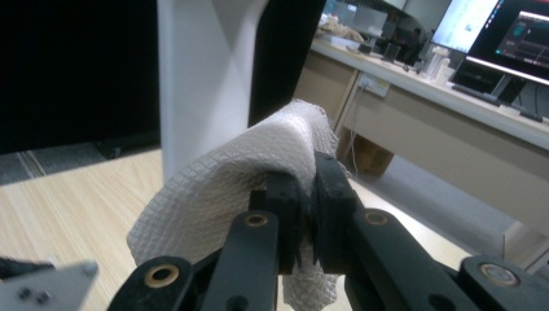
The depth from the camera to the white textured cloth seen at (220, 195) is 10 cm.
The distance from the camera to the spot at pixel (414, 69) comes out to 179 cm.
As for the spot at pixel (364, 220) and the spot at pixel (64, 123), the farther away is the spot at pixel (64, 123).
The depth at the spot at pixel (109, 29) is 105 cm.
